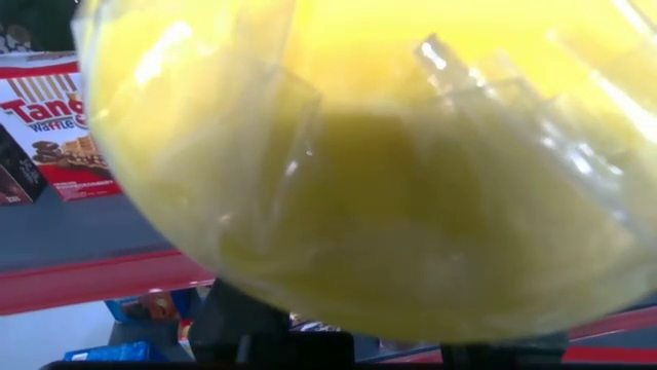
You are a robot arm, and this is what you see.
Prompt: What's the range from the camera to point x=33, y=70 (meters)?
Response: ~0.251 meters

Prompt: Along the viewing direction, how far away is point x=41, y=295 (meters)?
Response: ~0.293 meters

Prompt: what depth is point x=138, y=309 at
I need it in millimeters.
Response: ~626 millimeters

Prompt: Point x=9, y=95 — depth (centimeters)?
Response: ~25.5 centimeters

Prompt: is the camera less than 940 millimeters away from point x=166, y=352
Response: Yes

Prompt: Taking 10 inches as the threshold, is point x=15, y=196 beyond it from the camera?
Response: Yes

